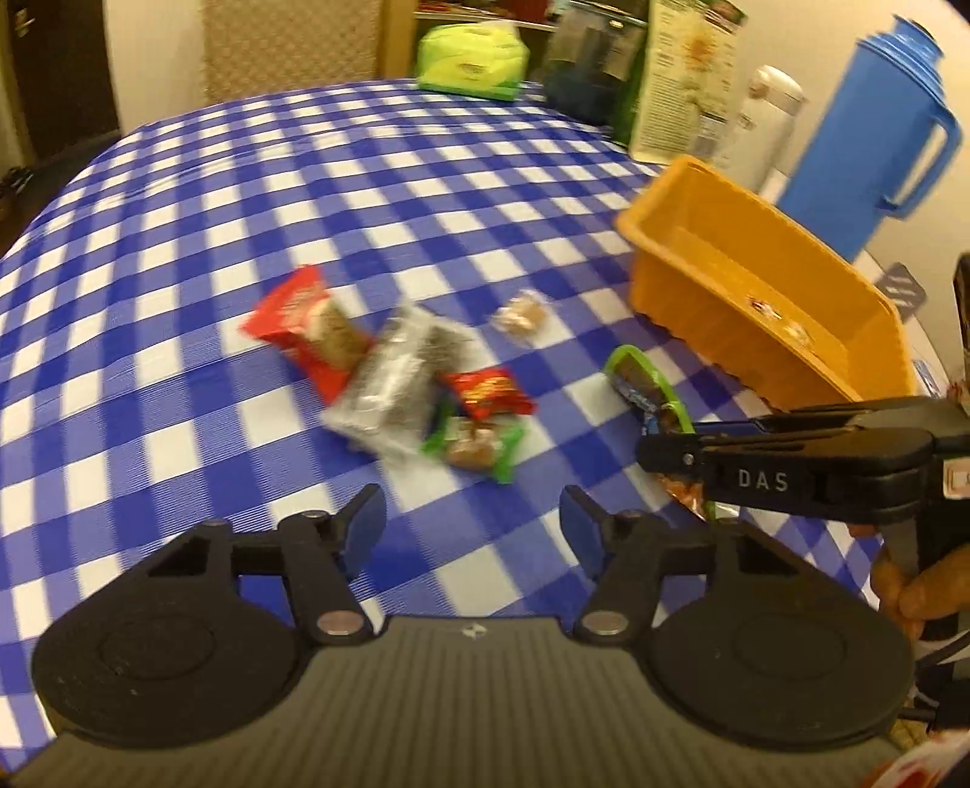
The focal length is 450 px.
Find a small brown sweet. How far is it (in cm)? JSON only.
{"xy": [521, 316], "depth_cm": 26.3}
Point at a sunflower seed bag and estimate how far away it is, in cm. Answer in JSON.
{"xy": [678, 79], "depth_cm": 42.6}
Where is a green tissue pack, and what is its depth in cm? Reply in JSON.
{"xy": [473, 61], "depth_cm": 46.9}
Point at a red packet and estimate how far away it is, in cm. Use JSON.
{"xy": [302, 330], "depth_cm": 19.3}
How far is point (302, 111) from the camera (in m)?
0.425
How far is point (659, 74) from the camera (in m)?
0.413
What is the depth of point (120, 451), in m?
0.178
